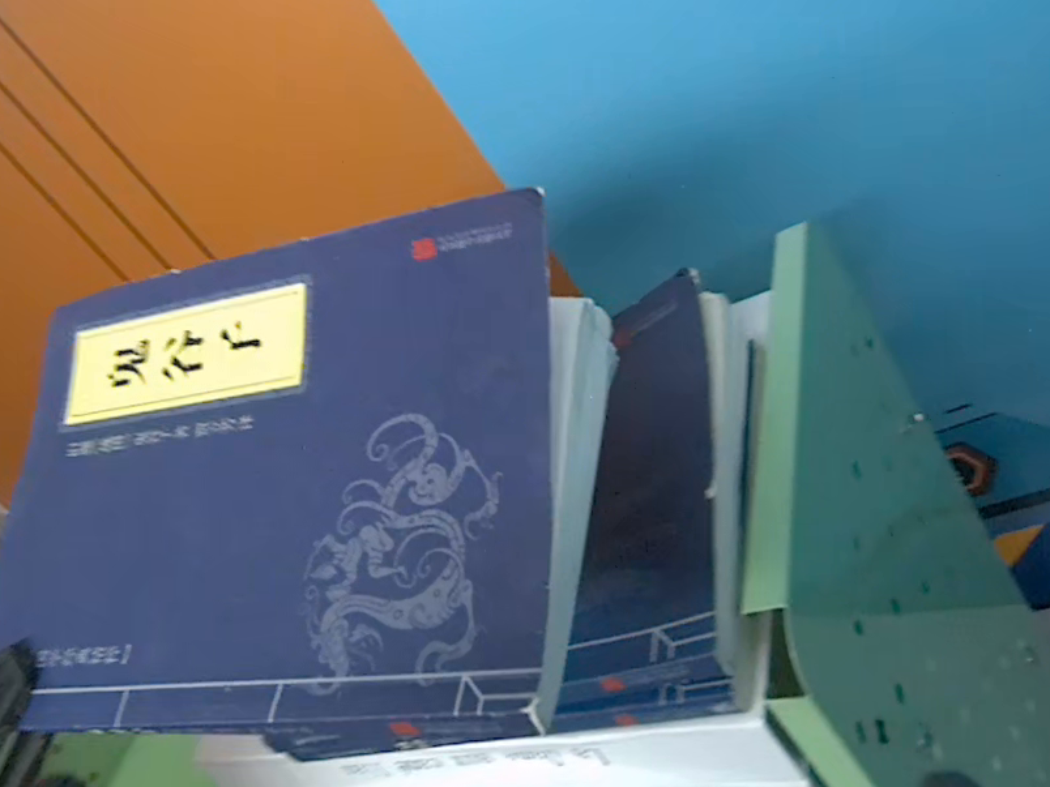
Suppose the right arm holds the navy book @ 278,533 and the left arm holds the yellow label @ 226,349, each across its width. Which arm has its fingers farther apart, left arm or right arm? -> right arm
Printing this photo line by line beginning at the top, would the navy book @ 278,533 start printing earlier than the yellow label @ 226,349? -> no
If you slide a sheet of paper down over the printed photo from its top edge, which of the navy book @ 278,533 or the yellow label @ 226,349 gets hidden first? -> the yellow label
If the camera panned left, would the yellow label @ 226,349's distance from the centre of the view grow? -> no
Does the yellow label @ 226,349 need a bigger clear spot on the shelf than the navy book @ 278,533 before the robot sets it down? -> no
